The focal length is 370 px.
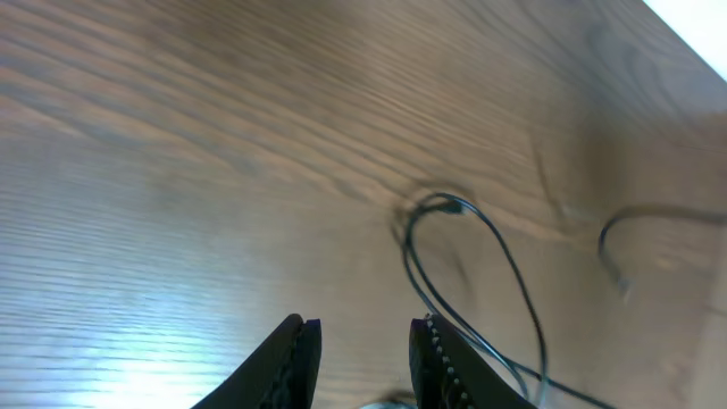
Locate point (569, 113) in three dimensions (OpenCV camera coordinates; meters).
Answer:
(0.246, -0.111, 0.443)

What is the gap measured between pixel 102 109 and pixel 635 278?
0.691 m

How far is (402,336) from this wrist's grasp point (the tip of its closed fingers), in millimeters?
280

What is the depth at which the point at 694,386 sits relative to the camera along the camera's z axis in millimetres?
714

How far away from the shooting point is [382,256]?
33.6 cm

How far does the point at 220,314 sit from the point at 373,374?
156 millimetres

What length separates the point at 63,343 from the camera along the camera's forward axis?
229mm

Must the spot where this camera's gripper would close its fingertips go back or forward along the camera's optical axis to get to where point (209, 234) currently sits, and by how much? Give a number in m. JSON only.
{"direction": "forward", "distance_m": 0.168}

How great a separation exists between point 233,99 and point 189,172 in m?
0.060

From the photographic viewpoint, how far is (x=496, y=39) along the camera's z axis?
0.374 meters

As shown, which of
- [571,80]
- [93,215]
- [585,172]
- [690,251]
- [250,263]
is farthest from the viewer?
[690,251]

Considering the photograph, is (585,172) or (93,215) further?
(585,172)

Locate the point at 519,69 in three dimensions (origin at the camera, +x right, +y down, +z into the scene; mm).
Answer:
(165, -145, 394)

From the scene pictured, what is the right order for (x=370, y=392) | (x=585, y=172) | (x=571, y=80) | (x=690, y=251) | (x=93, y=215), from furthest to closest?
(x=690, y=251) → (x=585, y=172) → (x=571, y=80) → (x=370, y=392) → (x=93, y=215)

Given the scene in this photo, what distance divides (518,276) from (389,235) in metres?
0.192

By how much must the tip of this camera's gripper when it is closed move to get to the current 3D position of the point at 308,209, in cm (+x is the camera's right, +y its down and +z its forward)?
(-4.5, -3.0, 20.2)

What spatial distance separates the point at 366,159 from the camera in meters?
0.317

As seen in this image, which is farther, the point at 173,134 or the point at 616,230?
the point at 616,230

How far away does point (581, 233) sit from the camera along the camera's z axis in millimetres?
481

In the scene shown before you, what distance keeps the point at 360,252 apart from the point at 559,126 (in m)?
0.293

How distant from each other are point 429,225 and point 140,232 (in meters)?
0.241

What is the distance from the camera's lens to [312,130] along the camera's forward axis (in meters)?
0.291

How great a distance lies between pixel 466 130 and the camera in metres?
0.368

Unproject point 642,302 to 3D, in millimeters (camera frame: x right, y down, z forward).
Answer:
(440, 156, 582)

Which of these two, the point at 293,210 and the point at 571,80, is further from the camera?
the point at 571,80

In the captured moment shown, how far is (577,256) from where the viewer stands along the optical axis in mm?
483

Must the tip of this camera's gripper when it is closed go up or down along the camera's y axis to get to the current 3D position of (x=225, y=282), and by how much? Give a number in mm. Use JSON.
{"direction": "down", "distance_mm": 23}
